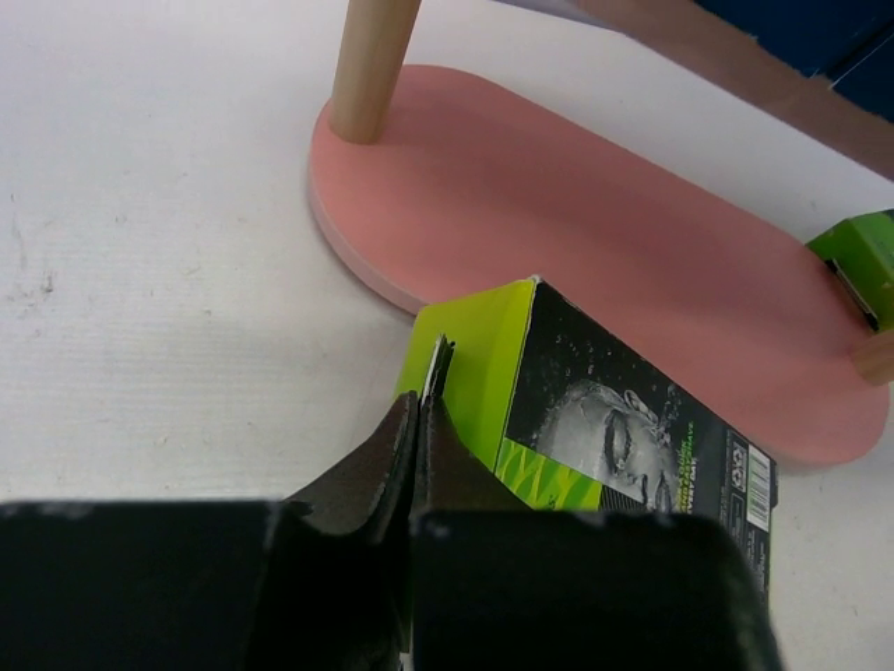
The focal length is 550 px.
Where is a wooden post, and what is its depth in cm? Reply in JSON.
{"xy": [377, 24], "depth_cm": 23.4}
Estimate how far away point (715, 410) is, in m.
0.300
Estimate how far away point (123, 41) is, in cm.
31.0
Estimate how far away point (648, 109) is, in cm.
45.4
